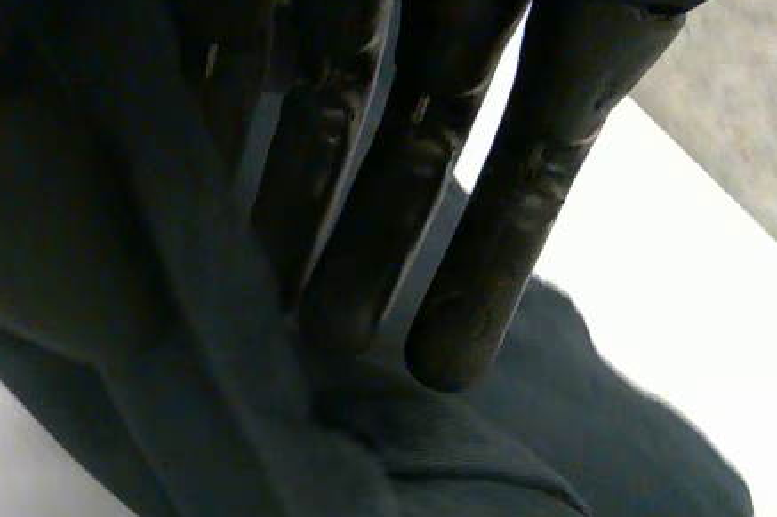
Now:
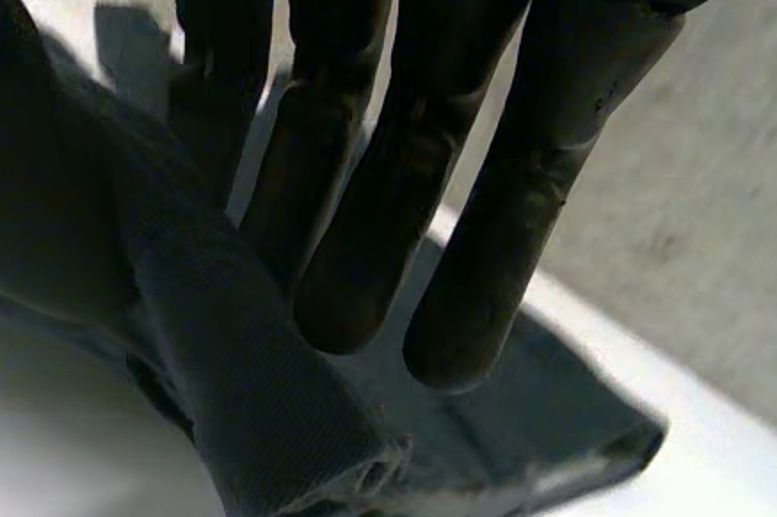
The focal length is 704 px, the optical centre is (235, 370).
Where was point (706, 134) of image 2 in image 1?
out of view
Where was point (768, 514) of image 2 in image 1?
out of view
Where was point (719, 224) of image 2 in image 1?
out of view
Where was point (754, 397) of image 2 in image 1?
out of view
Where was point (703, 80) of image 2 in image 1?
out of view
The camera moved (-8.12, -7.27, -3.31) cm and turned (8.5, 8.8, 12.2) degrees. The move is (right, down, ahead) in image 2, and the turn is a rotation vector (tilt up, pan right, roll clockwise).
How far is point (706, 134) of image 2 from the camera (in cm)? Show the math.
Same point in image 1: out of view, so can't triangulate
Estimated depth ≈ 54.3 cm
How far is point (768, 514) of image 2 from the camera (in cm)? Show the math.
Same point in image 1: out of view, so can't triangulate
Estimated depth ≈ 42.8 cm
